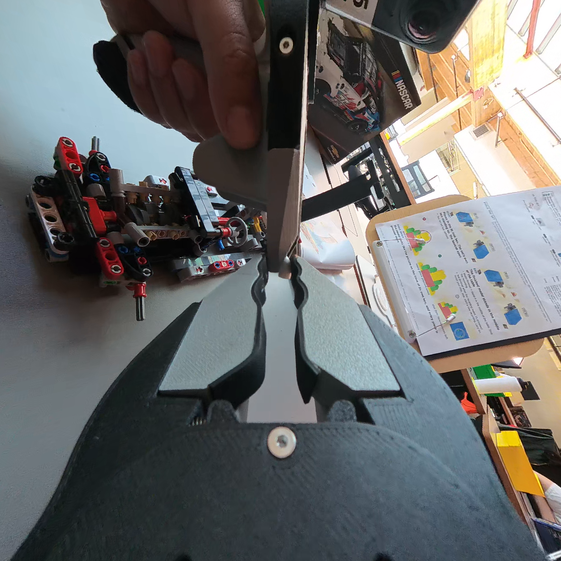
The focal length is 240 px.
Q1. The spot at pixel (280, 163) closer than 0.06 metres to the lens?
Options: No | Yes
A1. No

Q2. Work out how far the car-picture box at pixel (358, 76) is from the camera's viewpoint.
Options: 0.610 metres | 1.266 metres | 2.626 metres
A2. 0.610 metres

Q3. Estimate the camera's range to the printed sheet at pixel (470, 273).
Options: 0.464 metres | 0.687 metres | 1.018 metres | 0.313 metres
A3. 0.464 metres

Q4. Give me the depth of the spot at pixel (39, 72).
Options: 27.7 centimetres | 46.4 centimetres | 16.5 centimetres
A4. 16.5 centimetres

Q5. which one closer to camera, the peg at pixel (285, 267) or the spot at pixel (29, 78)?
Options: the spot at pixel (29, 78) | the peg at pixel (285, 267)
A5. the peg at pixel (285, 267)

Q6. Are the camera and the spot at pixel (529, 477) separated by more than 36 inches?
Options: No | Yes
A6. Yes

